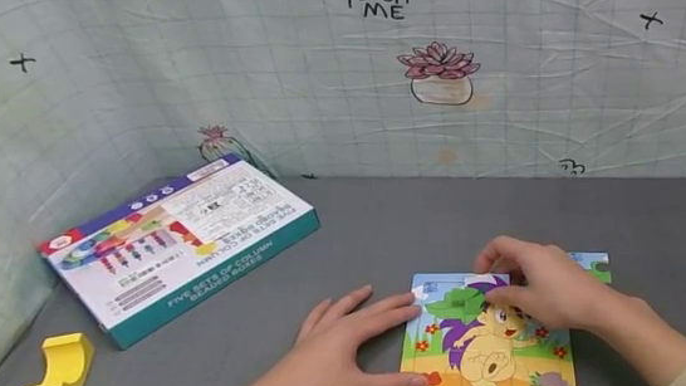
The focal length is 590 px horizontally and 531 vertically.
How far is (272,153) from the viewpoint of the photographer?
29.71 inches

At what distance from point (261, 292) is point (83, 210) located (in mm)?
257

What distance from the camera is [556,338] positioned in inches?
19.82

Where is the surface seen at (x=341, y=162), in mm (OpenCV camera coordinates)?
(0, -42, 741)

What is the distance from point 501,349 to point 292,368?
0.178 meters

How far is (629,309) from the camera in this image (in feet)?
1.352

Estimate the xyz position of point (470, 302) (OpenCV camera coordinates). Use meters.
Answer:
(0.118, 0.113, 0.544)

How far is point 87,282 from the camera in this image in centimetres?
62.8

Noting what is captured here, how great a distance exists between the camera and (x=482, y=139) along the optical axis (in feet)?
2.167

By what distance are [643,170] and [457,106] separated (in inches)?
9.51

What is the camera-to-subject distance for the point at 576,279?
44.6cm

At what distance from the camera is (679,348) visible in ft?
1.232

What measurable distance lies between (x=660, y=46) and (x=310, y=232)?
1.410ft

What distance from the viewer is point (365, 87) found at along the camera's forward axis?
2.136 ft

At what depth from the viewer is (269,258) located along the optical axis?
2.144ft

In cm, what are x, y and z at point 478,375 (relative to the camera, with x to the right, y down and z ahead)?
(11.4, 17.1, 49.2)

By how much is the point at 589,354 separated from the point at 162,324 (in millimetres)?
392
